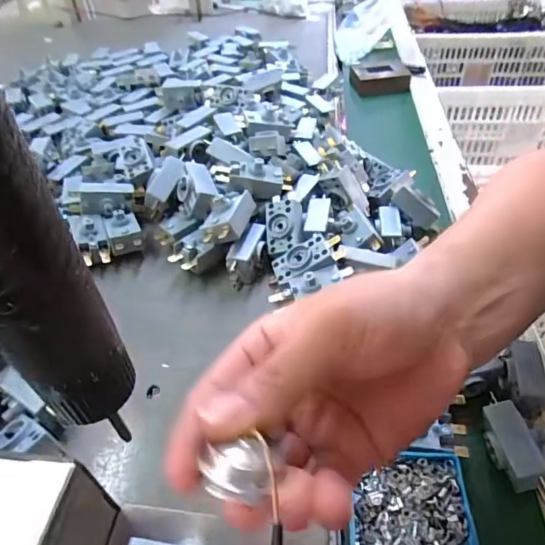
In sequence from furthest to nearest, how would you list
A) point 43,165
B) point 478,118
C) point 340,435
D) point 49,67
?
point 478,118 > point 49,67 > point 43,165 > point 340,435

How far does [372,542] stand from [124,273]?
0.275 metres

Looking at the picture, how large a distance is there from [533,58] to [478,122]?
1.384 feet

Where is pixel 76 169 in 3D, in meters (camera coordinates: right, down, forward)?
(-0.203, -0.106, 0.474)

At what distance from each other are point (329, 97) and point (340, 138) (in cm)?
11.7

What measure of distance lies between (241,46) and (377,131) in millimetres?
248

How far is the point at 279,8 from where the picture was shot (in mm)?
864

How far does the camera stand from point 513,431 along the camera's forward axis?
279mm

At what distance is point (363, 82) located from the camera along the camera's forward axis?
2.209 feet

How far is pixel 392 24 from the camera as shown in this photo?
78.6 cm

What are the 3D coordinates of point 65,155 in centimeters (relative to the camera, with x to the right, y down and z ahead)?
(-22.5, -12.7, 49.8)

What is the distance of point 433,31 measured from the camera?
1262 millimetres

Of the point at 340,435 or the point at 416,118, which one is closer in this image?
the point at 340,435

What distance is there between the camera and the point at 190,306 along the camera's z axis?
0.363 meters

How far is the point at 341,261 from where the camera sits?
350 millimetres

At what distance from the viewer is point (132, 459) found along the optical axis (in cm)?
28.0

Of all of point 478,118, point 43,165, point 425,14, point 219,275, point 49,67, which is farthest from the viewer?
point 425,14

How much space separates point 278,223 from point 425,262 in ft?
0.610

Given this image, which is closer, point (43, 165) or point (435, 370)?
point (435, 370)

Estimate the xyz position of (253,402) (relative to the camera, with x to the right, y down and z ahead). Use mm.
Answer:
(-6, 42, 148)

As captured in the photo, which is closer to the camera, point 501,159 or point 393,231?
point 393,231

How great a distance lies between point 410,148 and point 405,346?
523mm

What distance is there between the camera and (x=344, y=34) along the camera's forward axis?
81.0 cm
